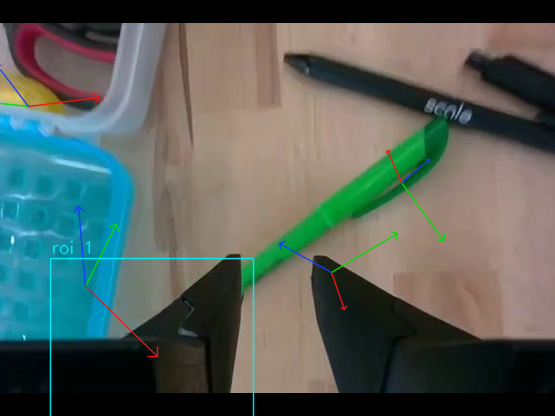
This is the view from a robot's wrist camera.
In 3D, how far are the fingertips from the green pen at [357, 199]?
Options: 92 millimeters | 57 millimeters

57 millimeters

